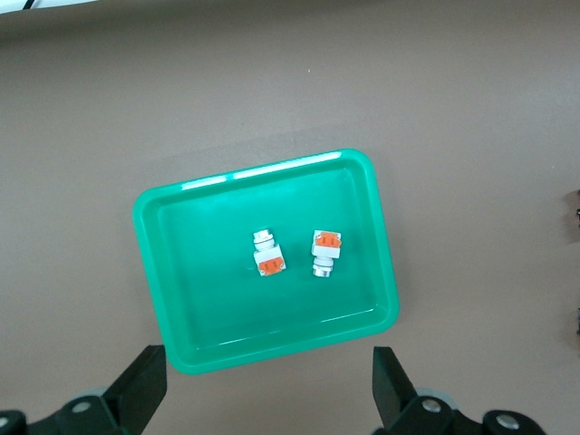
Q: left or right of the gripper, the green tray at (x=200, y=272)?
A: left
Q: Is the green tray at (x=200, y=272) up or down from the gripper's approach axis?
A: down
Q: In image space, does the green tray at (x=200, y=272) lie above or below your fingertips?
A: above
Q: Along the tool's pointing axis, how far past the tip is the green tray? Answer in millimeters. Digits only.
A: 336
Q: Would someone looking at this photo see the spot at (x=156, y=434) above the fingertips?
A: no
